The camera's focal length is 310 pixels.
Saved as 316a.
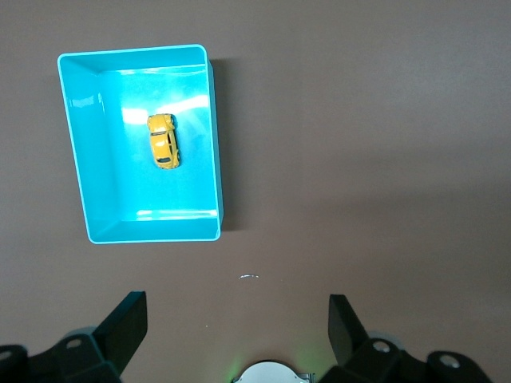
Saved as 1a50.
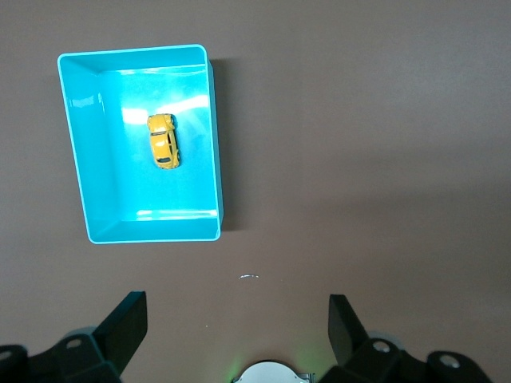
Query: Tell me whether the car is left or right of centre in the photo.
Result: Left
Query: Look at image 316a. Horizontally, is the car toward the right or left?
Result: Left
